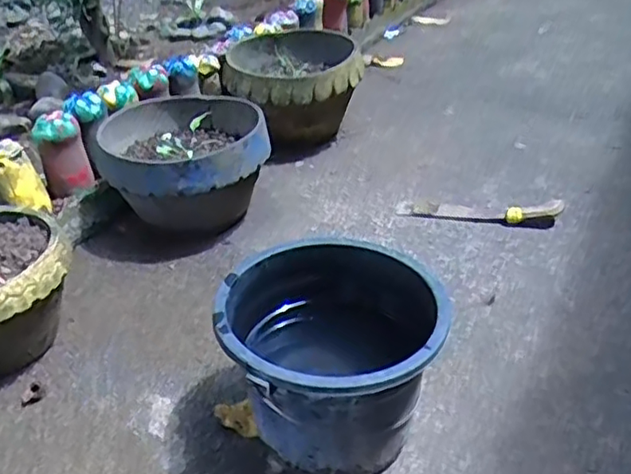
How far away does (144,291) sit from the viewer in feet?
3.663

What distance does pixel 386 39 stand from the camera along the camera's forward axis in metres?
2.306

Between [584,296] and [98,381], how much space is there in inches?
31.21

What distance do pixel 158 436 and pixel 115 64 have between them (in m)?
1.603

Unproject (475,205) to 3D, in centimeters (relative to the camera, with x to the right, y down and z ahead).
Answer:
(33.3, -6.6, 131.9)

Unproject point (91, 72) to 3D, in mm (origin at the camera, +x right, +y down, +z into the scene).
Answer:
(-734, -538, 2068)

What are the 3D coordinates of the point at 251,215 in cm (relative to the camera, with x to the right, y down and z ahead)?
(-13.5, -4.4, 133.0)

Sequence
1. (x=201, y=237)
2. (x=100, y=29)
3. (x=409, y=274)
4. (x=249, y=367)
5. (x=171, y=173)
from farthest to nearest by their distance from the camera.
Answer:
(x=100, y=29)
(x=201, y=237)
(x=171, y=173)
(x=409, y=274)
(x=249, y=367)

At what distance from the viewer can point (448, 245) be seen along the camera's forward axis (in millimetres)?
1211

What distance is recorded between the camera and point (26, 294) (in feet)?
2.851

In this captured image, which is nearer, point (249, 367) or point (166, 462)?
point (249, 367)

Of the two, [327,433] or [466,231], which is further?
[466,231]

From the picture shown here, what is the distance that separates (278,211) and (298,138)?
30.1 centimetres

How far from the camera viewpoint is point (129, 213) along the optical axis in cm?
127.7

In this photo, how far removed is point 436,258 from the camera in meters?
1.184

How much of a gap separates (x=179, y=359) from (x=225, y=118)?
58.5 cm

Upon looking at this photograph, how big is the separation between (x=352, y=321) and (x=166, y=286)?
41.3 cm

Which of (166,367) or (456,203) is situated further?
(456,203)

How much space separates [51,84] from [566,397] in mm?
1690

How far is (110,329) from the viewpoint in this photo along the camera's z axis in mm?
1028

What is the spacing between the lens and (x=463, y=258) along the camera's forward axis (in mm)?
1181

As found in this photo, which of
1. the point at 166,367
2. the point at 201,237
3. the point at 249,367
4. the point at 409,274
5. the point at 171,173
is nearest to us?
the point at 249,367

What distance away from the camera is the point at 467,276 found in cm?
113.2
